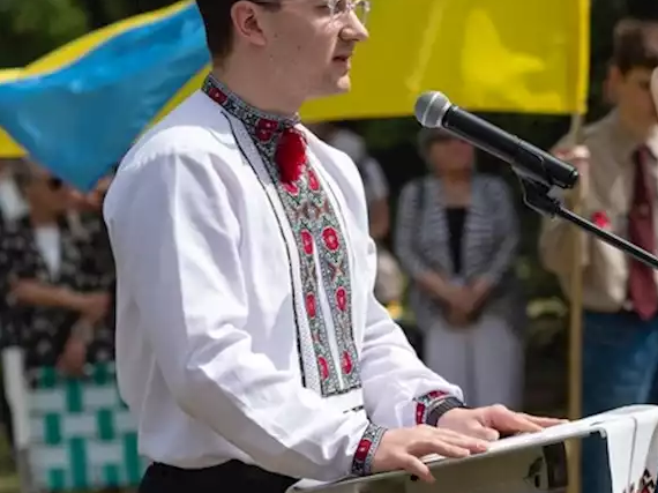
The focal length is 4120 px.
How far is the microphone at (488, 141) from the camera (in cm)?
645.7
